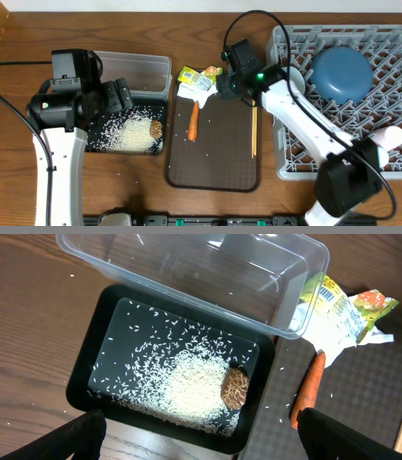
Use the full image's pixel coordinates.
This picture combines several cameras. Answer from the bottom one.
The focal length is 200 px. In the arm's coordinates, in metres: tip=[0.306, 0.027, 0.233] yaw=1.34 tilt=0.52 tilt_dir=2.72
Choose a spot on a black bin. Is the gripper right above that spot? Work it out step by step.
Black bin: pixel (88, 378)
Where the gripper would land: (186, 375)
Offset right in the picture ≈ -0.153 m
Offset up in the picture ≈ -0.005 m
Picture right, in the arm's axes = (cos(yaw), sin(yaw)) = (cos(1.34), sin(1.34)) = (0.229, 0.973)
Picture up, in the arm's axes = (-sin(yaw), cos(yaw)) = (-0.973, 0.229)
Move = offset right × picture right + offset up × picture up = -0.153 × (0.229, 0.973) + (-0.005) × (-0.973, 0.229) = (-0.030, -0.150) m
Target = tip + move = (0.306, 0.027) + (-0.030, -0.150) = (0.276, -0.123) m
Distance to move = √((-0.030)² + (-0.150)²) = 0.153 m
Lined up (within 0.02 m)? 0.153 ≥ 0.02, so no
